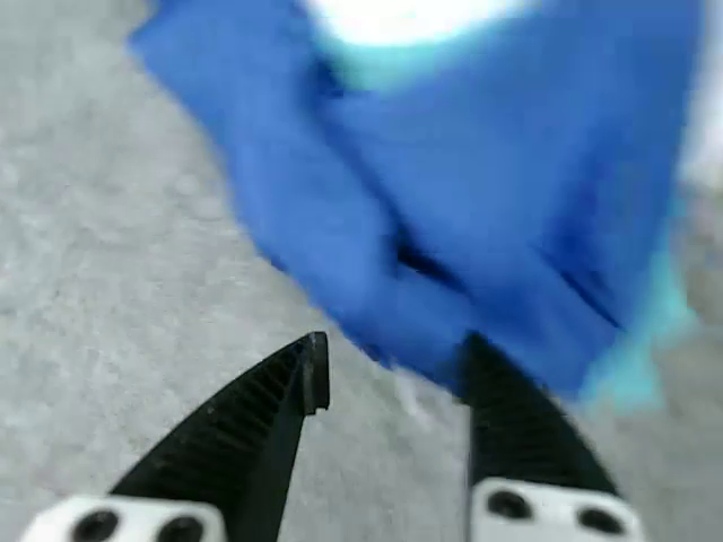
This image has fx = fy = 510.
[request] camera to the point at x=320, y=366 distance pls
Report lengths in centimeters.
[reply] I'd say 12.4 centimeters.
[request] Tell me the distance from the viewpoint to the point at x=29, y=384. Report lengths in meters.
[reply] It's about 0.217 meters away.
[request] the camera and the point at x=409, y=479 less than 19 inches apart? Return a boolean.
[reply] true
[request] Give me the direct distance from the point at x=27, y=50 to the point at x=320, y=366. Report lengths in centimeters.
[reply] It comes to 15.7 centimeters.
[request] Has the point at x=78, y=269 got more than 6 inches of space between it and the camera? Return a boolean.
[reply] true
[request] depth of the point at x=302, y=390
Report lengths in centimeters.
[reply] Around 12.0 centimeters.
